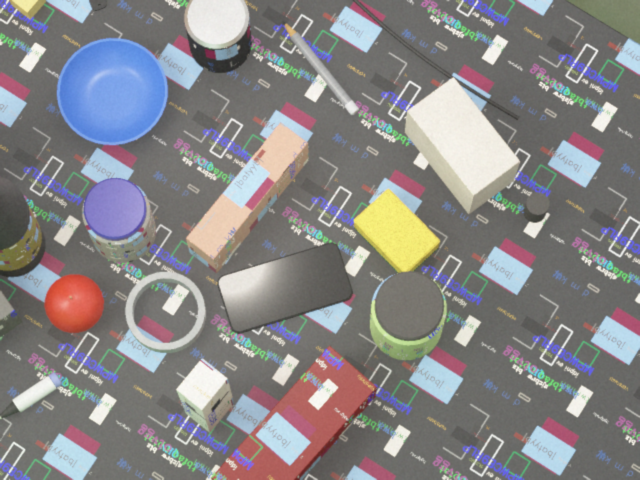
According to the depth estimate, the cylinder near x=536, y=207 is 9.2 feet from the camera.
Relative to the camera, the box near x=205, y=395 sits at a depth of 8.6 feet.
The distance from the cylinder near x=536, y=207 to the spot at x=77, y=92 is 1.8 feet.
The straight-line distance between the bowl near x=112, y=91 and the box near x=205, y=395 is 1.5 feet.
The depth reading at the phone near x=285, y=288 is 9.3 feet.
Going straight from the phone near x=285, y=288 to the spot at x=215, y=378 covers 0.8 feet.
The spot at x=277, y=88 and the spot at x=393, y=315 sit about 1.1 feet from each other.
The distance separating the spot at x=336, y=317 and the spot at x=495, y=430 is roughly 0.7 feet.
